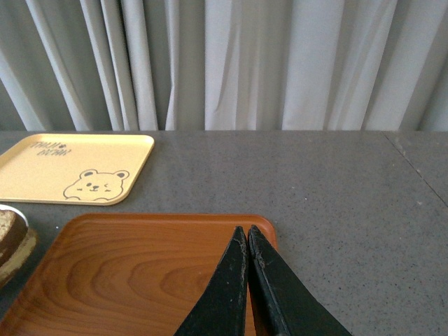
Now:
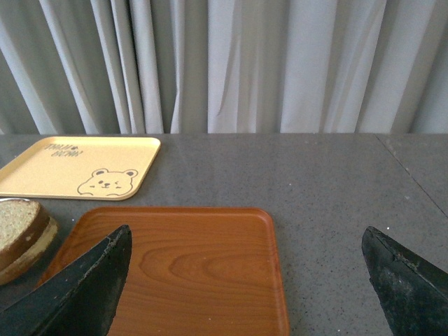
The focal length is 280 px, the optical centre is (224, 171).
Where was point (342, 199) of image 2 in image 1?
[349, 205]
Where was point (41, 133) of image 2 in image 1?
[28, 129]
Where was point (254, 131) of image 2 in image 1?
[254, 128]
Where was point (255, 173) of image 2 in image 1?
[256, 175]
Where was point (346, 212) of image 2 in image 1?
[354, 219]
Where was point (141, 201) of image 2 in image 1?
[132, 206]
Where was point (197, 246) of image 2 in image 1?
[192, 258]
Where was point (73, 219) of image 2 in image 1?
[57, 226]
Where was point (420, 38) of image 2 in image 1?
[436, 28]
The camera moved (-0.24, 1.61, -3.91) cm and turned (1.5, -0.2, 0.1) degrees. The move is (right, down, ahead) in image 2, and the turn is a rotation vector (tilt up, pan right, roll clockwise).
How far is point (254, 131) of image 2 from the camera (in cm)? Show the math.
In image 1: (254, 128)
Lens distortion: small
Corrected for the turn = (254, 128) rotated by (-1.5, 0.2, -0.1) degrees = (255, 135)
Parallax in y = 135 - 131 = 4 px, too small to triangulate
Depth by eye ~ 69.5 cm
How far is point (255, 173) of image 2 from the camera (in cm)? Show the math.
In image 1: (256, 175)
Lens distortion: small
Corrected for the turn = (256, 175) rotated by (-1.5, 0.2, -0.1) degrees = (257, 182)
Parallax in y = 182 - 173 = 9 px, too small to triangulate
Depth by eye ~ 55.6 cm
